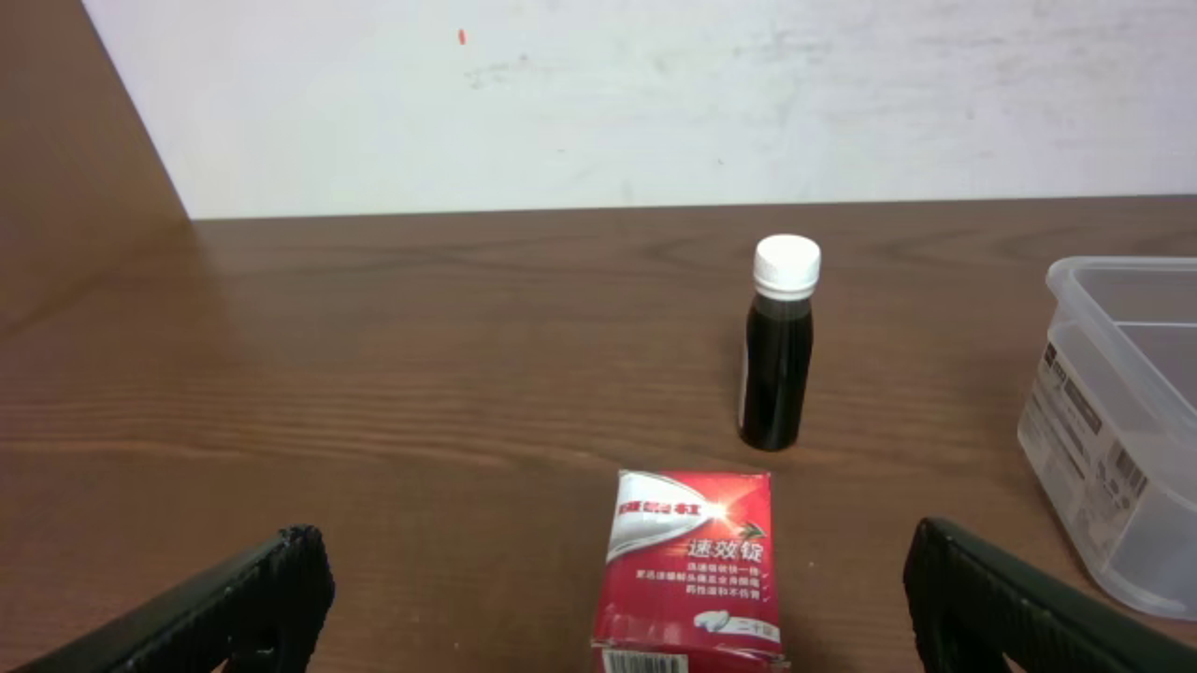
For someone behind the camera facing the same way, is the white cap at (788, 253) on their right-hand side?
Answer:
Yes
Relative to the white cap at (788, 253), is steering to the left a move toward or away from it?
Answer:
Away from
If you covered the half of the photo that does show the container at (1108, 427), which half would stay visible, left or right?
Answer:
Left
